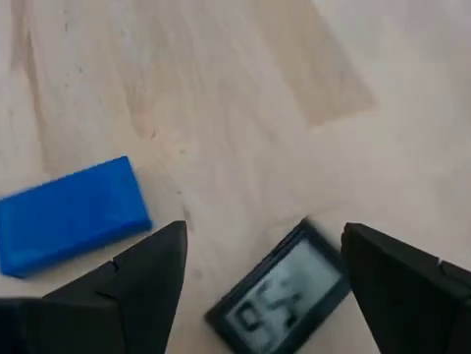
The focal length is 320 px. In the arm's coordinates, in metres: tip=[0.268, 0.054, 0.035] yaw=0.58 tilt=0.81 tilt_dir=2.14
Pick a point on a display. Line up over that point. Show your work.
Display: at (285, 294)
Spot straight below the gripper: (253, 258)
Error right in the image ≈ 0.012 m
Error up in the image ≈ -0.016 m
Image right, in the arm's axes = (cos(yaw), sin(yaw)) = (cos(0.58), sin(0.58)) = (0.836, 0.548)
Image up, in the arm's axes = (-sin(yaw), cos(yaw)) = (-0.548, 0.836)
Move = error right × image right + error up × image up = 0.012 × (0.836, 0.548) + (-0.016) × (-0.548, 0.836) = (0.019, -0.007) m
Target = tip + move = (0.268, 0.054) + (0.019, -0.007) = (0.287, 0.047) m
Length of the move = √(0.019² + (-0.007)²) = 0.02025 m
Lined up already (within 0.02 m)? 0.02025 ≥ 0.02, so no
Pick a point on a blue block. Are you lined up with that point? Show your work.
Blue block: at (69, 213)
Spot straight below the gripper: (253, 258)
Error right in the image ≈ -0.080 m
Error up in the image ≈ 0.014 m
Image right, in the arm's axes = (cos(yaw), sin(yaw)) = (cos(0.58), sin(0.58)) = (0.836, 0.548)
Image up, in the arm's axes = (-sin(yaw), cos(yaw)) = (-0.548, 0.836)
Move = error right × image right + error up × image up = -0.080 × (0.836, 0.548) + 0.014 × (-0.548, 0.836) = (-0.075, -0.032) m
Target = tip + move = (0.268, 0.054) + (-0.075, -0.032) = (0.193, 0.022) m
Length of the move = √((-0.075)² + (-0.032)²) = 0.082 m
Lined up (within 0.02 m)? 0.082 ≥ 0.02, so no
